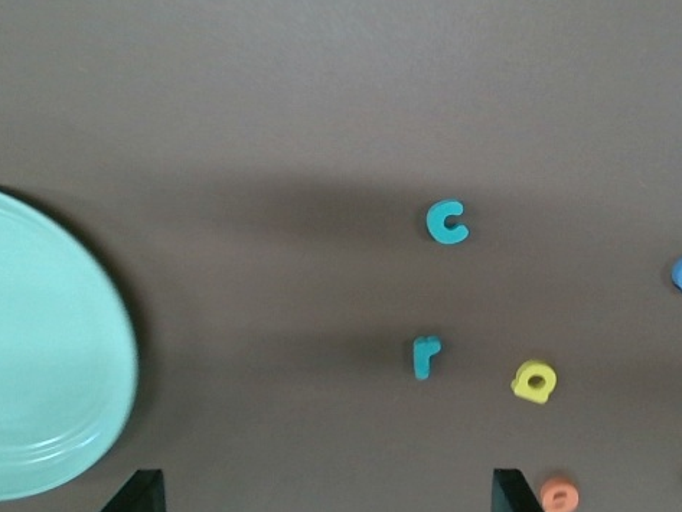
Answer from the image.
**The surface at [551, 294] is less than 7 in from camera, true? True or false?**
False.

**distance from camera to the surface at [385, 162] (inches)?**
About 12.4 in.

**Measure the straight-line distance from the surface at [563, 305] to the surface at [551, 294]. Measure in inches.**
About 0.4 in.

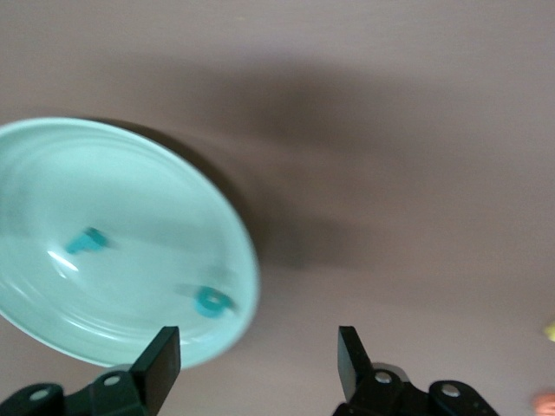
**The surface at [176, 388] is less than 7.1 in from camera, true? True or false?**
False.

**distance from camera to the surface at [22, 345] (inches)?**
About 11.5 in.

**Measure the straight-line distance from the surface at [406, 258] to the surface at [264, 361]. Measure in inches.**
About 5.9 in.

